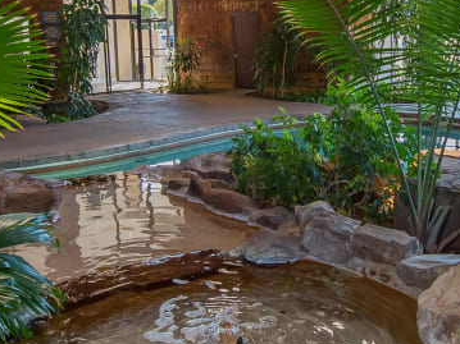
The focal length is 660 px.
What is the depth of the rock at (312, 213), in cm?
413.3
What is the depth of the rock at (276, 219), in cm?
442.6
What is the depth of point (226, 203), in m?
4.828
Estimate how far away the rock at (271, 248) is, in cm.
377.7
